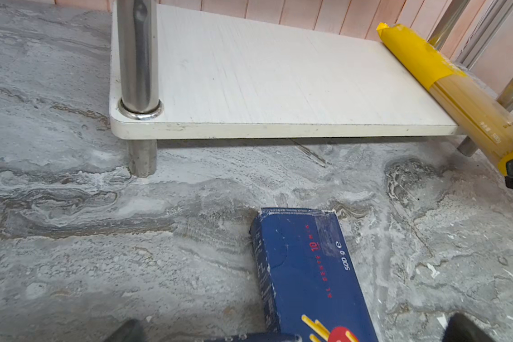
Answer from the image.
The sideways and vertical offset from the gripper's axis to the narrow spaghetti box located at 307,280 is 1 cm to the right and 7 cm down.
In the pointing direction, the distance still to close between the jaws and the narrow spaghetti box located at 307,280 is 9 cm.
